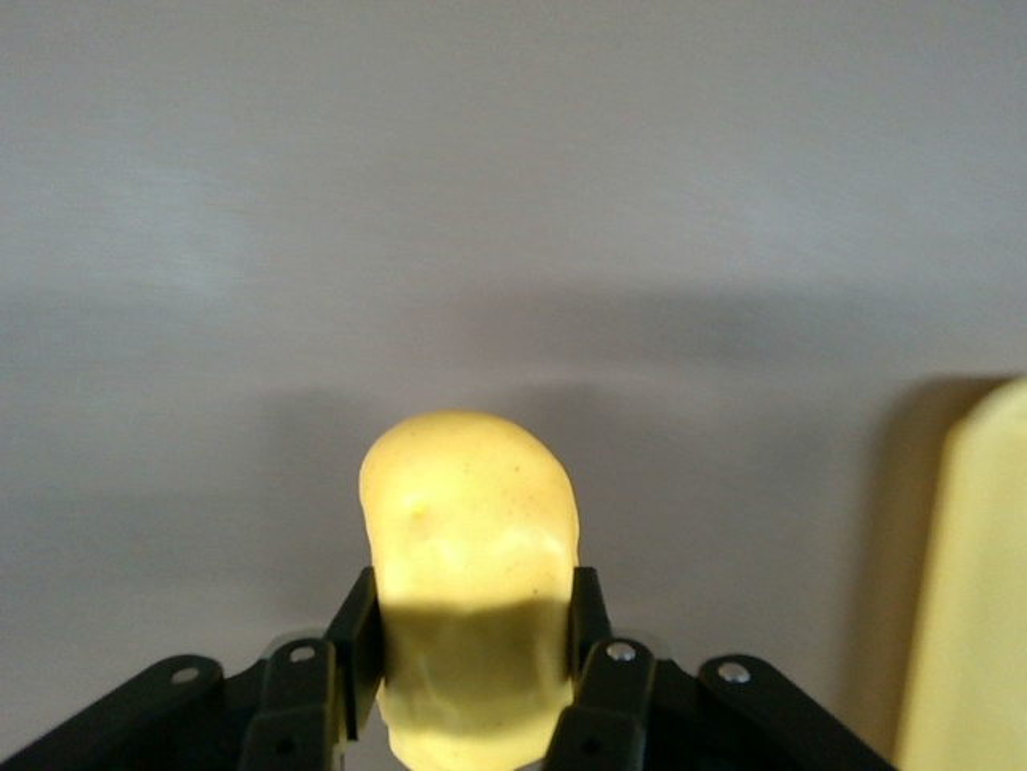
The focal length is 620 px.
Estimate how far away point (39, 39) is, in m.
0.208
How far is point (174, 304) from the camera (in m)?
0.226
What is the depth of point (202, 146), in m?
0.218
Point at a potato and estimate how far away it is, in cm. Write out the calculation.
Pixel: (466, 497)
Opposite edges: (377, 591), (570, 591)
Span in the image = 570 − 377 = 193 px
Actual span ≈ 4.3 cm
Distance from the camera = focal length × actual span ÷ span in the image = 620 × 4.3 ÷ 193 = 13.8 cm
